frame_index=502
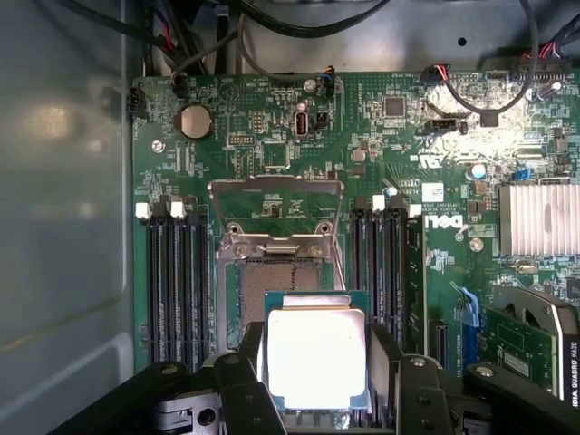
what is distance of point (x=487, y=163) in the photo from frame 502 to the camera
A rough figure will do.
approx. 22 cm
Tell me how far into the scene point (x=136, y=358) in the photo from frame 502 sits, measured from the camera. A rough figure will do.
approx. 22 cm
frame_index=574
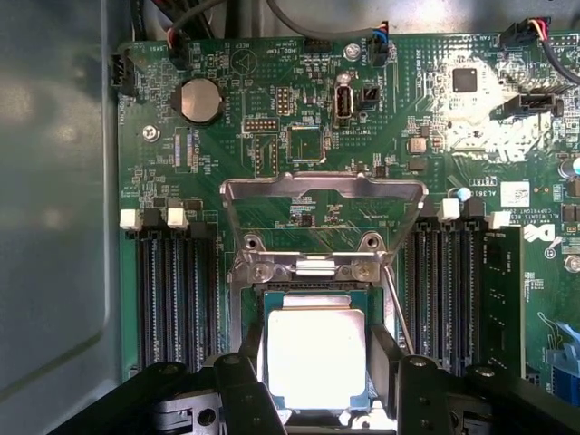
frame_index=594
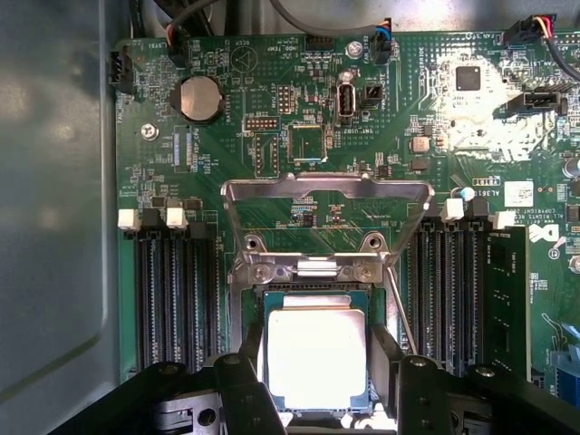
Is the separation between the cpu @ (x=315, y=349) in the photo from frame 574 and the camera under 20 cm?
yes
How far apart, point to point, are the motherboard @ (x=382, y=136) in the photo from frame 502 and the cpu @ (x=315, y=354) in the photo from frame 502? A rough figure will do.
approx. 14 cm
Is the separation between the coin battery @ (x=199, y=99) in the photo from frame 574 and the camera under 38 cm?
yes
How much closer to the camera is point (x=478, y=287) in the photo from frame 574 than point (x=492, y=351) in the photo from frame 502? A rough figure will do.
3 cm
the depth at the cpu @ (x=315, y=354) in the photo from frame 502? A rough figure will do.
approx. 14 cm
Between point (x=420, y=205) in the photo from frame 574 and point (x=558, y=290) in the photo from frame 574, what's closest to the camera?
point (x=420, y=205) in the photo from frame 574
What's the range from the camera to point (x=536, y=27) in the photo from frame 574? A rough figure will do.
approx. 15 cm
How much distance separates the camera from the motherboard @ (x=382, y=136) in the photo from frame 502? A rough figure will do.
approx. 22 cm
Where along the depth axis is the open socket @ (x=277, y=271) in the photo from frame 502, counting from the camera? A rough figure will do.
approx. 22 cm
